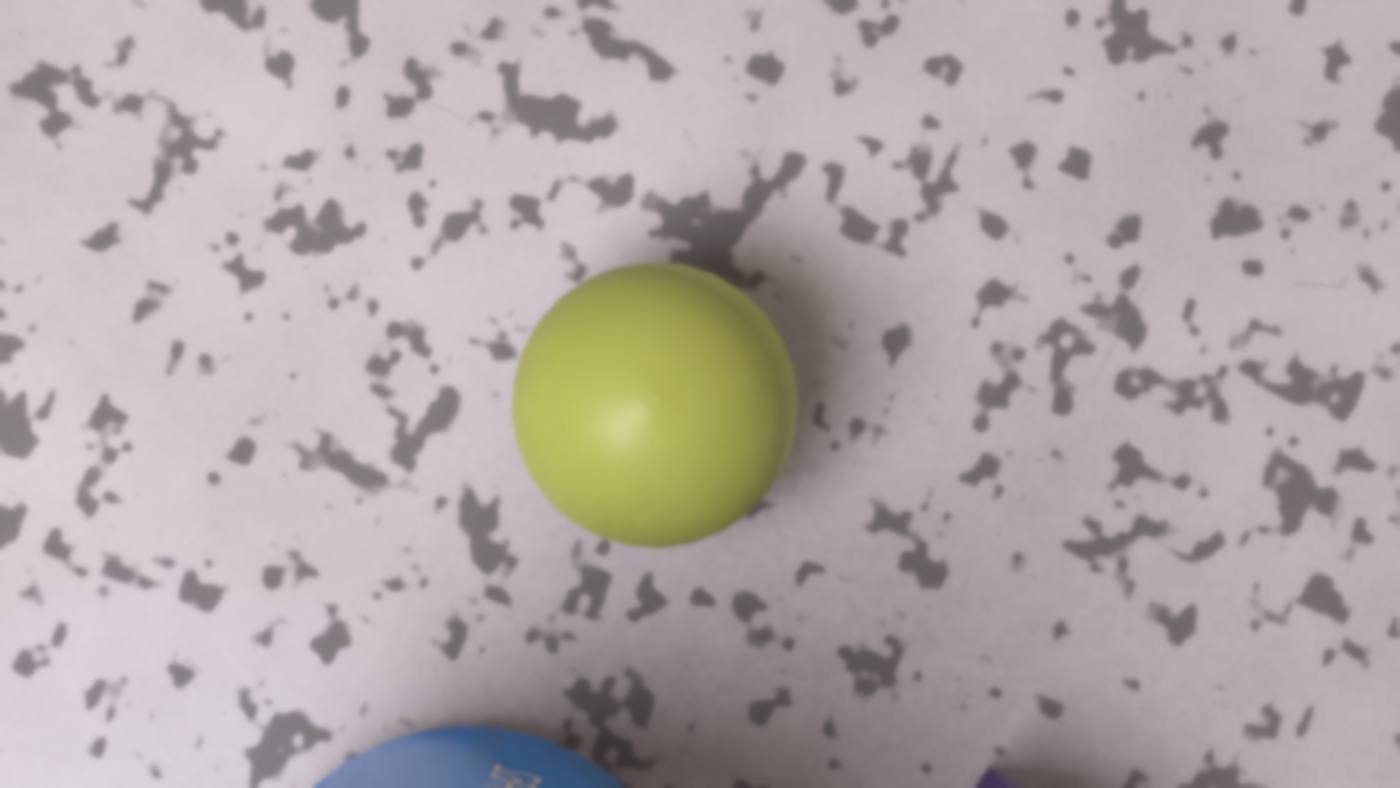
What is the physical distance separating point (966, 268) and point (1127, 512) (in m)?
0.046

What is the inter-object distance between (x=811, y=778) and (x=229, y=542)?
9.8cm

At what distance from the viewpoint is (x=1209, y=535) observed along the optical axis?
32.0 cm

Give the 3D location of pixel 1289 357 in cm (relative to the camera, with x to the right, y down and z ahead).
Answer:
(9.3, -0.6, 32.1)

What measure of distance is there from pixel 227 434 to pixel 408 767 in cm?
7.3

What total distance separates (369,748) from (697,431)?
8.2 cm

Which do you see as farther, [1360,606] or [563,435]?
[1360,606]

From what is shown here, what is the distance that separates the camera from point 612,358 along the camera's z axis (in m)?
0.280

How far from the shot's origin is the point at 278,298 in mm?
321

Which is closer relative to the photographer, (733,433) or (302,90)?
(733,433)

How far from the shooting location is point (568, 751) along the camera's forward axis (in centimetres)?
31.2

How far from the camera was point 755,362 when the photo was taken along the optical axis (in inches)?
11.25

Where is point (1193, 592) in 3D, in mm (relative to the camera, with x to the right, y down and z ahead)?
(77, 31, 320)

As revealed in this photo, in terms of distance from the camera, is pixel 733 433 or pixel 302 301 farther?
pixel 302 301

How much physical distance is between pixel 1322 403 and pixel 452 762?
14.7 centimetres

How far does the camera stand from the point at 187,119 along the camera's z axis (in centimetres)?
32.2

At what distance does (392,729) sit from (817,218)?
0.104m

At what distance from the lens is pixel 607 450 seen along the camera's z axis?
28.0 cm

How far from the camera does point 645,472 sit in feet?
0.921

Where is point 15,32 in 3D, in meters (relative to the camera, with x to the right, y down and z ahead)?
(-0.108, -0.057, 0.322)

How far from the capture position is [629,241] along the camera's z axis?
32.1 cm
